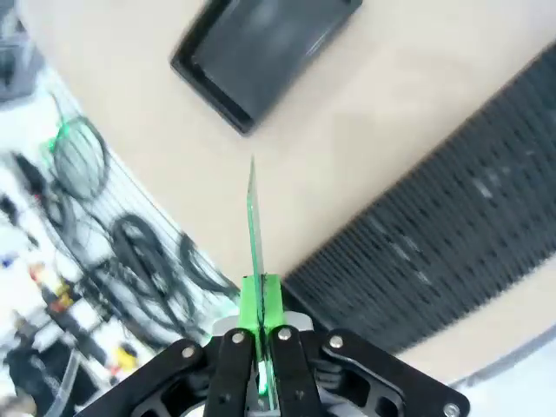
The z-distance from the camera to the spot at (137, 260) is 71 centimeters.
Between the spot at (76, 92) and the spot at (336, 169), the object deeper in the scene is the spot at (76, 92).
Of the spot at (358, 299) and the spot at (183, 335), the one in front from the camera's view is the spot at (358, 299).
